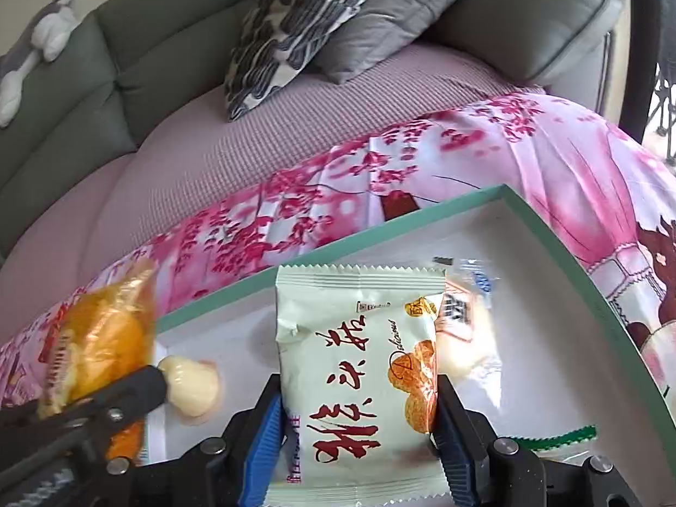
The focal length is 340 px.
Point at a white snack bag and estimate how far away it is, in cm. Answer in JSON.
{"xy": [356, 336], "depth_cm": 10.9}
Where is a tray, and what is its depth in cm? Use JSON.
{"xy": [574, 371], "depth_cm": 15.2}
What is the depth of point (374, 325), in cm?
11.1
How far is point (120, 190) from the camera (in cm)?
47.5
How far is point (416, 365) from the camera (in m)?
0.10
